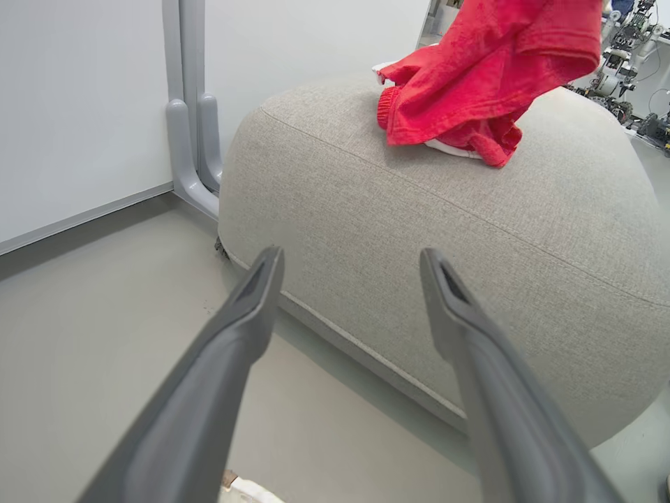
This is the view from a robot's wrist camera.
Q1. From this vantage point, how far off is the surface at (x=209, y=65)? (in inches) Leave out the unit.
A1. 23.9

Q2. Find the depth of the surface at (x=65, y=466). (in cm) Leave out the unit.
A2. 36.5

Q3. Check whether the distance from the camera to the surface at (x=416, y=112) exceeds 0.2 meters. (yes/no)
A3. Yes

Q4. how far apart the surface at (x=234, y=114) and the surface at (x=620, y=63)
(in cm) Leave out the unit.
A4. 331.1

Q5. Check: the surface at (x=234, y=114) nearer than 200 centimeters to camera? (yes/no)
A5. Yes

